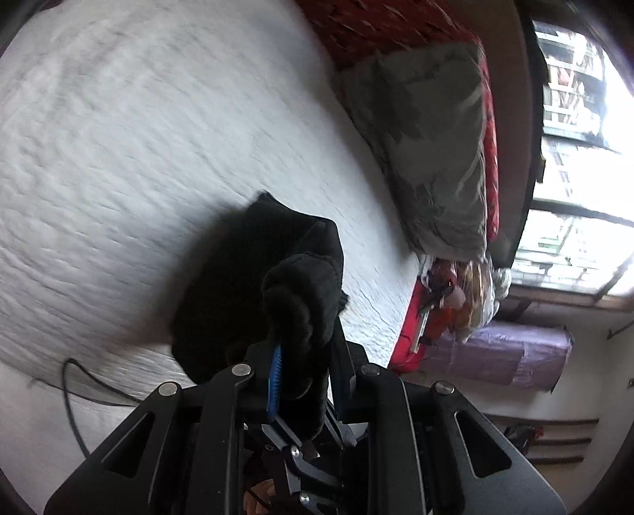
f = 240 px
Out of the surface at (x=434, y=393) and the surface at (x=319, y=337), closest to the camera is the surface at (x=434, y=393).
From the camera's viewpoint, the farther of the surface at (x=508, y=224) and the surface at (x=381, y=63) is the surface at (x=508, y=224).
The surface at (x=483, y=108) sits 26.8 cm from the camera.
